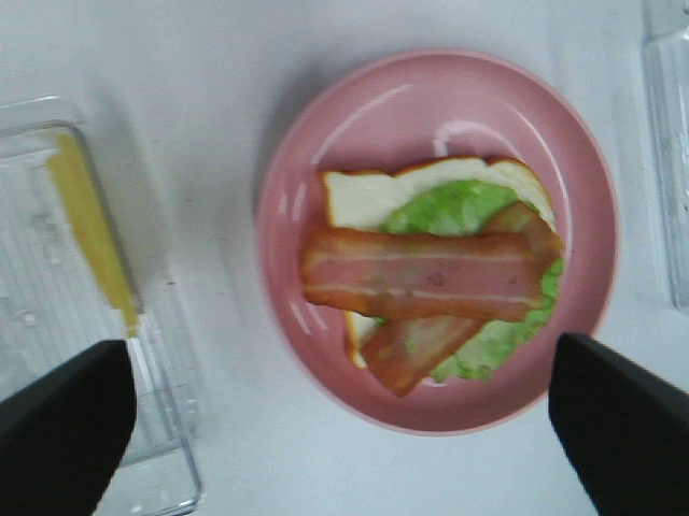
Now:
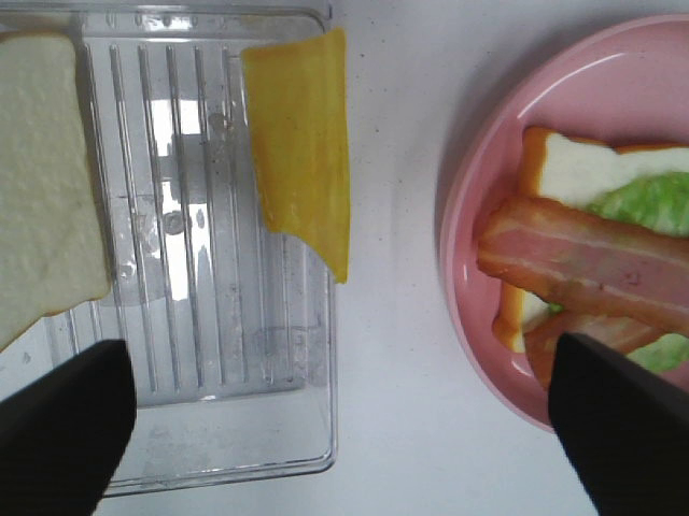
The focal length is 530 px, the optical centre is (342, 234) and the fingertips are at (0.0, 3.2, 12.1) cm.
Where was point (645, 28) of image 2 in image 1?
[389, 67]
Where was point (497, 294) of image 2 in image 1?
[339, 319]
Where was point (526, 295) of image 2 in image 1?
[353, 314]
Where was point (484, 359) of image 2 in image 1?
[338, 382]
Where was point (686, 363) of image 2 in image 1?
[523, 345]
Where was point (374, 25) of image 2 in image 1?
[157, 115]
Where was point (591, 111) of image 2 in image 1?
[371, 146]
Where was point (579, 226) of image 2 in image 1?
[373, 245]
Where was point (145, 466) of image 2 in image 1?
out of view
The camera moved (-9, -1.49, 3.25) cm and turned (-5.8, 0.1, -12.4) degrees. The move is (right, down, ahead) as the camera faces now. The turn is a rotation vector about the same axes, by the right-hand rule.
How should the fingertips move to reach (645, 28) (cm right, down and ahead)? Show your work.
Same point in image 1: (389, 67)
Lens distortion: small
Without the rotation = (389, 67) rotated by (5.8, -0.1, 12.4) degrees = (432, 21)
Parallax in x = 432 - 645 = -213 px
Pixels from centre = 432 - 342 = 90 px
Depth = (focal length × move right - pixels from centre × move ahead) / parallax = (530 × (-9) - 90 × 3.25) / (-213) = (-4770 - 292.5) / (-213) = -5062.5 / (-213) = 23.8 cm
Right of the camera ≈ 13.4 cm
Down from the camera ≈ -9.1 cm
Offset = (right, down, depth) - fingertips = (13.4, -9.1, 23.8) - (0.0, 3.2, 12.1) = (13.4, -12.3, 11.7) cm
Between the fingers? no
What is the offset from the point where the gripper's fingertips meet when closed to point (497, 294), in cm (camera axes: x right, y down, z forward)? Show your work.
Same point in image 1: (339, 319)
Lens distortion: small
Without the rotation = (339, 319) rotated by (5.8, -0.1, 12.4) degrees = (326, 262)
Parallax in x = 326 - 497 = -171 px
Pixels from centre = 326 - 342 = -16 px
Depth = (focal length × move right - pixels from centre × move ahead) / parallax = (530 × (-9) - (-16) × 3.25) / (-171) = (-4770 - (-52)) / (-171) = -4718 / (-171) = 27.6 cm
Right of the camera = (x - centre x) × depth / focal length = (497 - 342) × 27.6 / 530 = 8.1 cm
Down from the camera = (y - centre y) × depth / focal length = (294 - 234) × 27.6 / 530 = 3.1 cm
Offset = (right, down, depth) - fingertips = (8.1, 3.1, 27.6) - (0.0, 3.2, 12.1) = (8.1, -0.1, 15.5) cm
Between the fingers? no
